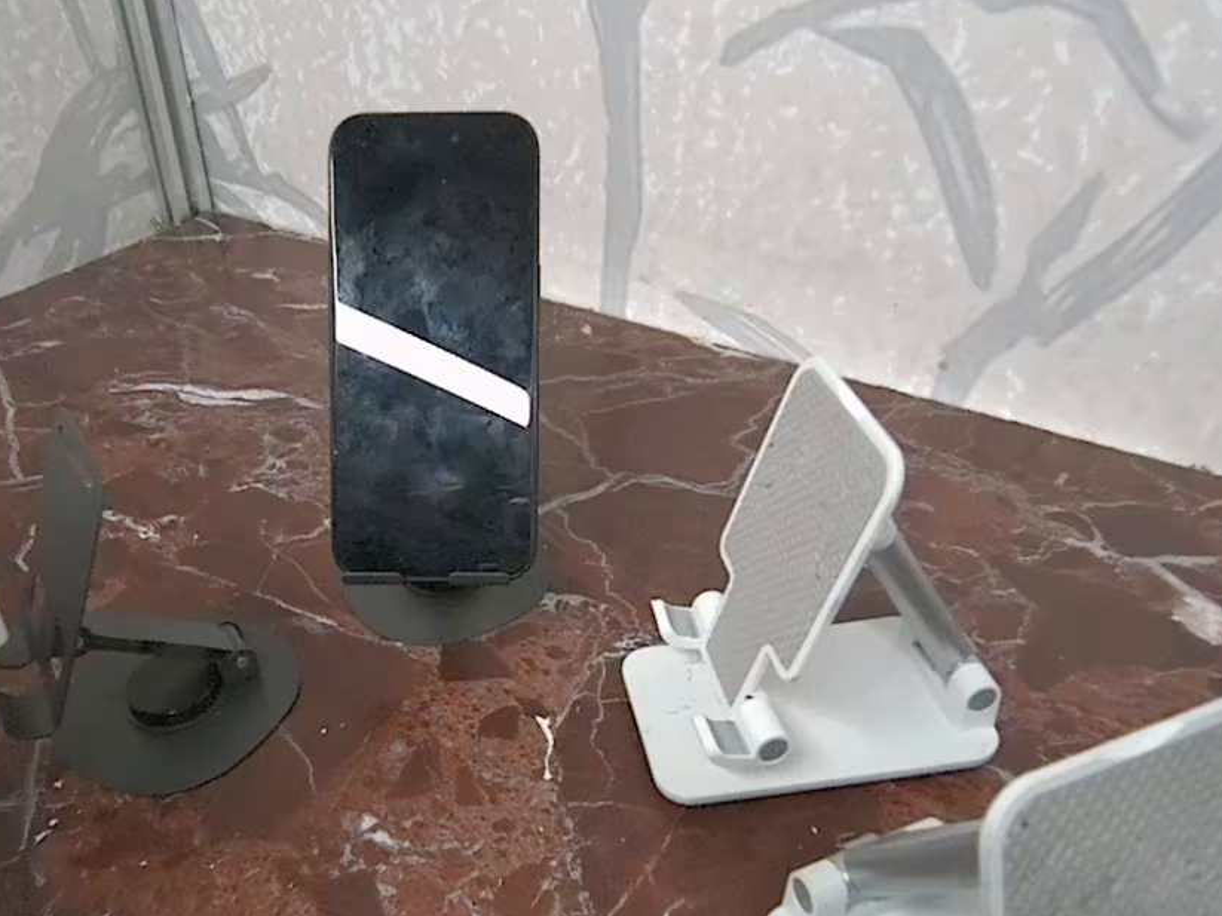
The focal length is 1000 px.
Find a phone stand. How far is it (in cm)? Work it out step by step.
Pixel: (753, 658)
Opposite edges: (624, 674), (912, 555)
Size in the image = √((912 − 624)² + (674 − 555)²) = 312 px
Actual size ≈ 10.0 cm
Depth = focal length × actual size ÷ size in the image = 1000 × 10.0 ÷ 312 = 32.1 cm
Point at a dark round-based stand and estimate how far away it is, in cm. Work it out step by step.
Pixel: (426, 615)
Opposite edges: (360, 619), (549, 585)
Size in the image = √((549 − 360)² + (619 − 585)²) = 192 px
Actual size ≈ 7.5 cm
Depth = focal length × actual size ÷ size in the image = 1000 × 7.5 ÷ 192 = 39.1 cm
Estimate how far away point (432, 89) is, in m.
0.633
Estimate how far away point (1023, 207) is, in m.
0.463
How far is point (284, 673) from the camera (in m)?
0.365
